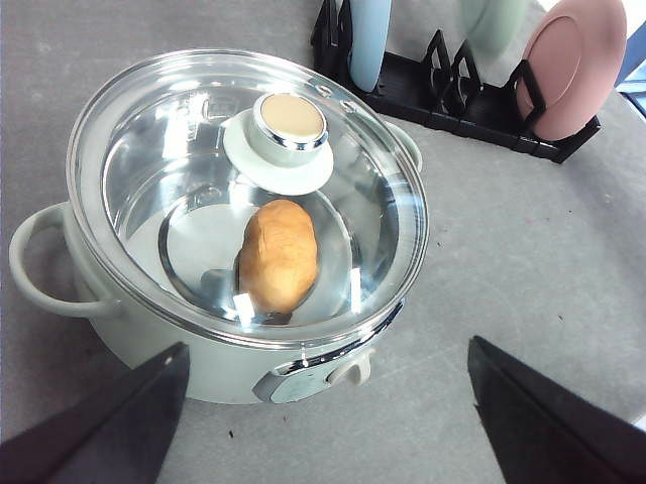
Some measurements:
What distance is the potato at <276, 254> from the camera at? 33 cm
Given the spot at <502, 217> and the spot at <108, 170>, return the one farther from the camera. the spot at <502, 217>
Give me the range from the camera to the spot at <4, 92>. 45 cm
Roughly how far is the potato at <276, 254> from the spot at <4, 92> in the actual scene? 34 cm
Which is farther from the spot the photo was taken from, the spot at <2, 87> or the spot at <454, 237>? the spot at <454, 237>
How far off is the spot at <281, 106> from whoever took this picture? 27 cm
